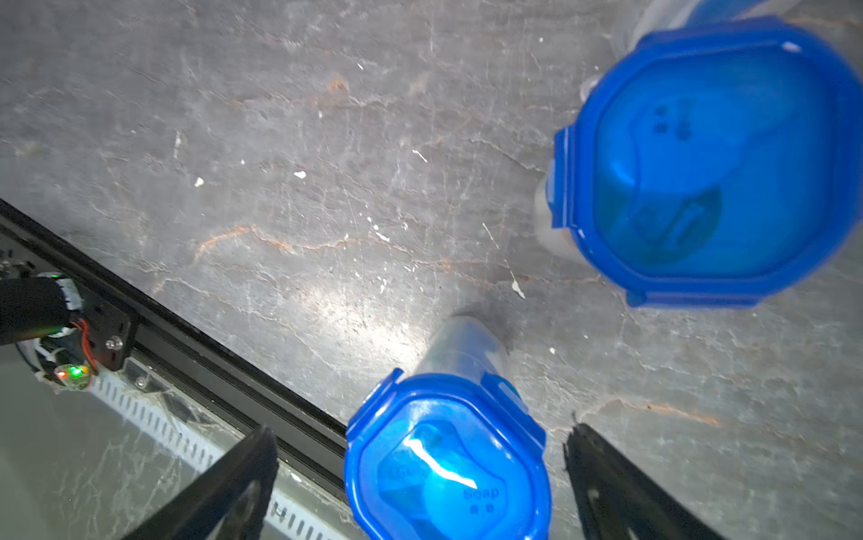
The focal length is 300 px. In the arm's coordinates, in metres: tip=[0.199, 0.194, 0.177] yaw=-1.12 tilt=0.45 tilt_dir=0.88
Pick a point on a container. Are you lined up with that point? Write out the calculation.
Container: at (445, 467)
Spot straight below the gripper: (436, 404)
Gap right in the picture ≈ 0.004 m
Gap up in the picture ≈ -0.024 m
Picture right, in the arm's axes = (cos(yaw), sin(yaw)) = (cos(-1.12), sin(-1.12)) = (0.436, -0.900)
Picture up, in the arm's axes = (-sin(yaw), cos(yaw)) = (0.900, 0.436)
Move = gap right × picture right + gap up × picture up = 0.004 × (0.436, -0.900) + (-0.024) × (0.900, 0.436) = (-0.020, -0.014) m
New position = tip + move = (0.199, 0.194) + (-0.020, -0.014) = (0.179, 0.180) m
Distance to move = √((-0.020)² + (-0.014)²) = 0.024 m
Lined up (within 0.02 m)? 0.024 ≥ 0.02, so no
